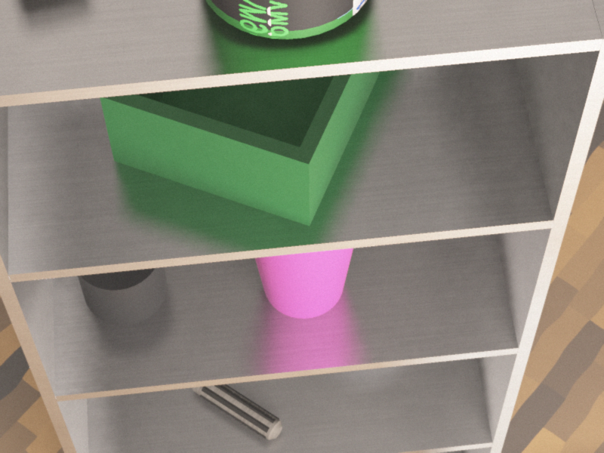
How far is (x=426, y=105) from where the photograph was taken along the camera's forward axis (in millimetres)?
759

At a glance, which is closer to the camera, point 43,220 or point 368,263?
point 43,220

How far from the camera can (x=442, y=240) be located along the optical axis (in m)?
0.886

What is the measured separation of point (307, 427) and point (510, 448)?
0.746 ft

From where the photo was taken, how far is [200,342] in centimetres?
85.2

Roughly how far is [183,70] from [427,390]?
462 mm

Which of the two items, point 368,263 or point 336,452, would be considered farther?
point 336,452

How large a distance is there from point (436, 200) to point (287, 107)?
95 millimetres

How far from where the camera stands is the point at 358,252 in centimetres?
88.2

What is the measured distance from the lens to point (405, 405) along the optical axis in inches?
38.89

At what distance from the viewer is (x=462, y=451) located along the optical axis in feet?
3.679

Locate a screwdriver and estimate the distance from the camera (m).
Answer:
(241, 409), 0.971 m

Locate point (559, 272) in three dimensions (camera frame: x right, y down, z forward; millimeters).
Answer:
(220, 39, 1217)

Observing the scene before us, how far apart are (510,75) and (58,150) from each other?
245 mm

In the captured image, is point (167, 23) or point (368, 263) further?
point (368, 263)

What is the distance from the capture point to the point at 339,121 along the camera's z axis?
70.9 cm

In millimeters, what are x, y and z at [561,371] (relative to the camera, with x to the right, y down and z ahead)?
(213, 119, 1169)

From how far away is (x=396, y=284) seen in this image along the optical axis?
871 mm
